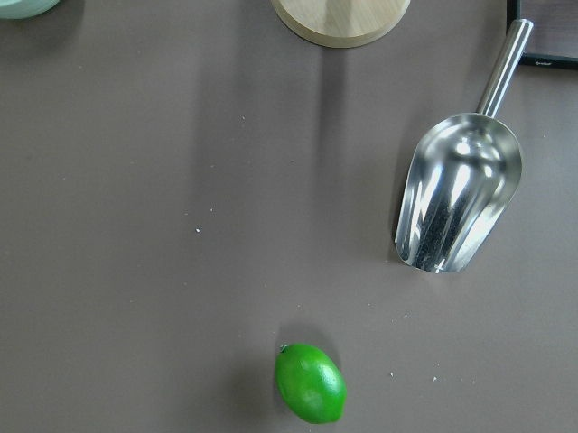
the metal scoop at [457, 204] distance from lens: 38.1 centimetres
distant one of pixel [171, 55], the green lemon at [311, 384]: pixel [171, 55]
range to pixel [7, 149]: 40.3 centimetres
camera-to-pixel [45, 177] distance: 40.1 centimetres
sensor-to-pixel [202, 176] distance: 40.4 centimetres
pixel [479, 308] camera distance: 39.6 centimetres
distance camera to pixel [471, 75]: 42.1 centimetres
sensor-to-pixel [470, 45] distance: 42.4 centimetres
